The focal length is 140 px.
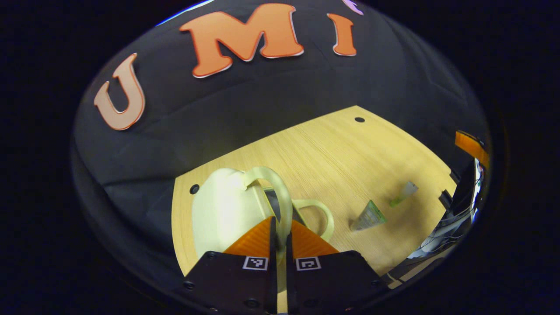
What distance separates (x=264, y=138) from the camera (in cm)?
70.1

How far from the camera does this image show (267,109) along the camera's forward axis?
0.570m

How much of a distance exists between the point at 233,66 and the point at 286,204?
1.749 ft

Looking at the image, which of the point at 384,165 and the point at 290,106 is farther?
the point at 290,106

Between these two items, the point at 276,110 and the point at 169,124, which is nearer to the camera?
the point at 169,124

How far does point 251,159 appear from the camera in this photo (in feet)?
2.010

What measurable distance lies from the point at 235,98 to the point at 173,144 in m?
0.347

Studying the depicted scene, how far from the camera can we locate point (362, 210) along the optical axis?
1.153 ft

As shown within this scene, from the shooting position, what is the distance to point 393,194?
1.149ft

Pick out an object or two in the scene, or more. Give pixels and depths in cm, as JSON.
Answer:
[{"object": "case", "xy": [222, 210], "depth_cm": 14.3}]

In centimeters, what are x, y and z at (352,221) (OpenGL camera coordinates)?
(21.7, -20.7, -33.8)

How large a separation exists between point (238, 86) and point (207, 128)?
22.9 cm

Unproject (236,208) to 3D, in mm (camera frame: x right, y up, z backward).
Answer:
(-49, -61, -144)

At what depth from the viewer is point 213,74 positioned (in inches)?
14.66

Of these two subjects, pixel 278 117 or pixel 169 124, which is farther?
pixel 278 117

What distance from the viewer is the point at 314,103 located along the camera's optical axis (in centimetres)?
64.0

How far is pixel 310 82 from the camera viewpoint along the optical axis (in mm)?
551

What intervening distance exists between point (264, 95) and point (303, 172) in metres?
0.386
